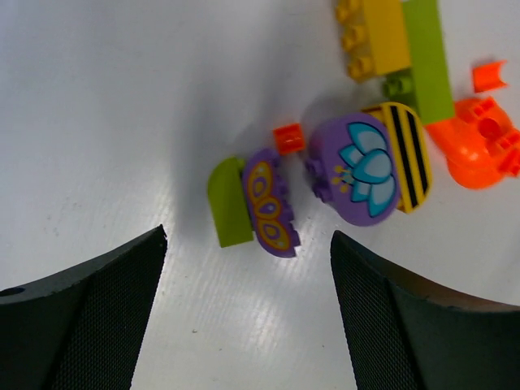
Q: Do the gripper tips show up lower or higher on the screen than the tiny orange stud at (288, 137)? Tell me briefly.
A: The gripper tips are lower in the image.
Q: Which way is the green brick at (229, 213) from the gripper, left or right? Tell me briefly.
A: Left, I think.
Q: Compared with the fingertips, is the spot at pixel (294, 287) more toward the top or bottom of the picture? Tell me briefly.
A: The spot at pixel (294, 287) is closer to the bottom edge than the fingertips.
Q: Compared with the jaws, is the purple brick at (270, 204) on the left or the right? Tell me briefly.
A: Confirmed: right.
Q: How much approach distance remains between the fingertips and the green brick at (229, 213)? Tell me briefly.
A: It's 0.9in.
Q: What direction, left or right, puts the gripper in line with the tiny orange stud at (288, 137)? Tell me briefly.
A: Should be right.
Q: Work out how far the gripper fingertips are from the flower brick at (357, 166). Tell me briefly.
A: roughly 2.8in
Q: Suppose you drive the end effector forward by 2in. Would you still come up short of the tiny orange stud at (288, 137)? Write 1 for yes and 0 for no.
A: 1
